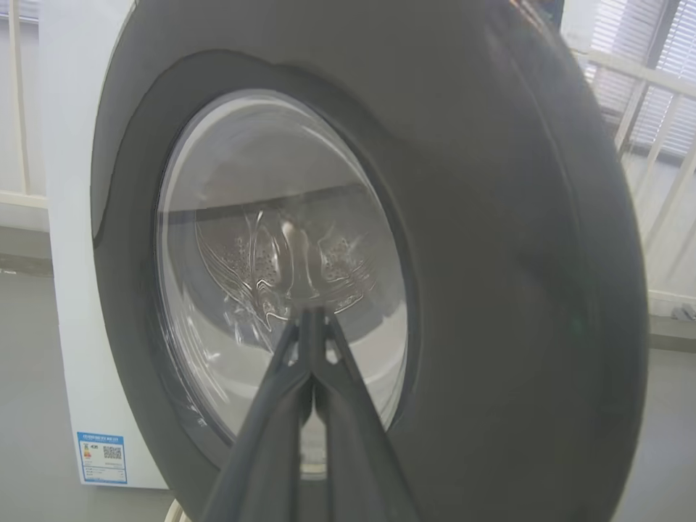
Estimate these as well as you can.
The image puts the spot at pixel [90, 489] at a depth of 21.0 in.
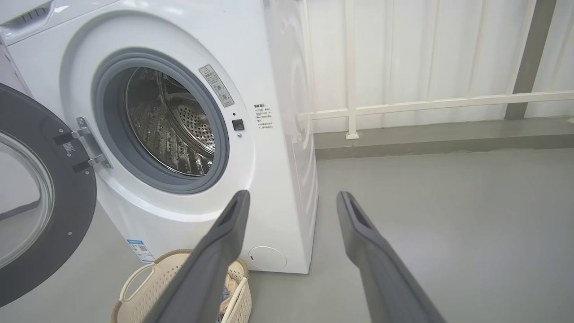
The image puts the spot at pixel [160, 145] at a depth of 27.6 in.
